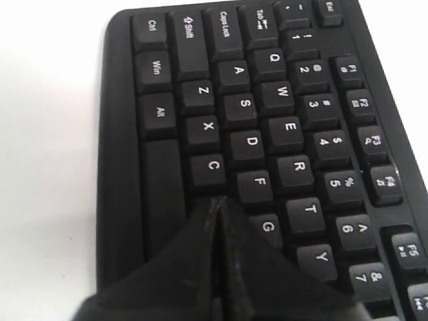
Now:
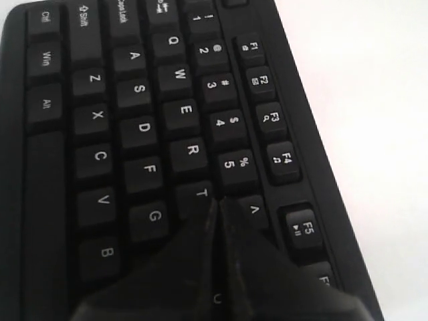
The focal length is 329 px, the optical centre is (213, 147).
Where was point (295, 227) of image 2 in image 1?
[401, 248]
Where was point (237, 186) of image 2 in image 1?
[343, 204]
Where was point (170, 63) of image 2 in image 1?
[272, 80]
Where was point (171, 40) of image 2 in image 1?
[272, 57]
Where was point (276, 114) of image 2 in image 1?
[377, 137]
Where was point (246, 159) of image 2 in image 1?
[351, 179]
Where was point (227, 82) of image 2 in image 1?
[329, 102]
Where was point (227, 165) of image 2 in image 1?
[333, 184]
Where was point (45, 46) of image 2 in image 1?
[153, 55]
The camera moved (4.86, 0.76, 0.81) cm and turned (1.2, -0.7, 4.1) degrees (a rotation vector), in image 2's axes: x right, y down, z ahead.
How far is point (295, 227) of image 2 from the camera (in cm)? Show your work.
Match in image 1: (401, 248)
Lens distortion: small
Without the rotation = (401, 248) rotated by (-1.2, 0.7, -4.1) degrees = (415, 242)
Disparity in x = 415 - 295 = 120 px
Pixels from centre = 415 - 213 = 202 px
Depth = (focal length * move right - pixels from centre * move ahead) / disparity = (329 * 4.86 - 202 * 0.81) / 120 = (1598.94 - 163.62) / 120 = 1435.32 / 120 = 12.0 cm
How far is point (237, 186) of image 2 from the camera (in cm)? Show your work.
Match in image 1: (343, 204)
Lens distortion: small
Without the rotation = (343, 204) rotated by (-1.2, 0.7, -4.1) degrees = (352, 202)
Disparity in x = 352 - 237 = 115 px
Pixels from centre = 352 - 213 = 139 px
Depth = (focal length * move right - pixels from centre * move ahead) / disparity = (329 * 4.86 - 139 * 0.81) / 115 = (1598.94 - 112.59) / 115 = 1486.35 / 115 = 12.9 cm
